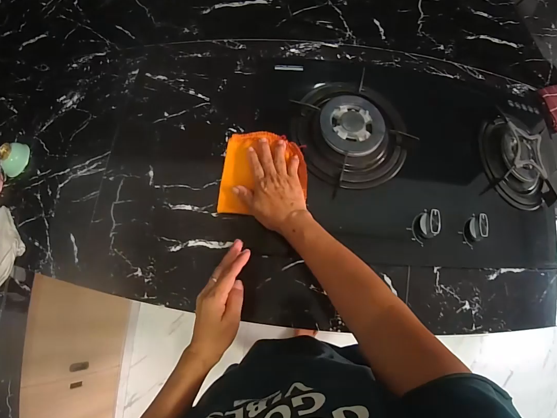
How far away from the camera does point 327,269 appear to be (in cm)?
41.3

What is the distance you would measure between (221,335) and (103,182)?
0.41 meters

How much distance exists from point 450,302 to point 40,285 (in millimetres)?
960

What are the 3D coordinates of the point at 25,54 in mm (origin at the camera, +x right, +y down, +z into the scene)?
(-780, -506, 683)

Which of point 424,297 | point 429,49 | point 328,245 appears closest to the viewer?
point 328,245

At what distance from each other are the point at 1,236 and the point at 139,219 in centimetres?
37.7

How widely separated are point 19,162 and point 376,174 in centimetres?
80.8

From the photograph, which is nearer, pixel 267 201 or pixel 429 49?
pixel 267 201

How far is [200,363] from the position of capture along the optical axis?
0.36 meters

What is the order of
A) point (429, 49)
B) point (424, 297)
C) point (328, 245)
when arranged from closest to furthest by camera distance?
point (328, 245), point (424, 297), point (429, 49)

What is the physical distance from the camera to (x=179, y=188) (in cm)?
56.5

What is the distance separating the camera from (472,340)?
1.21 metres

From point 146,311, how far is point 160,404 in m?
1.07

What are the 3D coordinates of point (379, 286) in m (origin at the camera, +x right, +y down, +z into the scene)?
(0.127, 0.094, 0.371)

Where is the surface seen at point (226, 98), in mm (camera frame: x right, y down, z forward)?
(-100, -226, 619)

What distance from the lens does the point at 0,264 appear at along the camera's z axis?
0.51m

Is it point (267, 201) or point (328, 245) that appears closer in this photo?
point (328, 245)

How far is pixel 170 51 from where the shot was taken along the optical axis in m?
0.67

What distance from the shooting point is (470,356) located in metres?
1.23

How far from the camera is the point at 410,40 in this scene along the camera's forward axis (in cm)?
61.4

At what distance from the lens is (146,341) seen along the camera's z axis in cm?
131.0

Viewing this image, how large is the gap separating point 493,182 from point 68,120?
968 millimetres
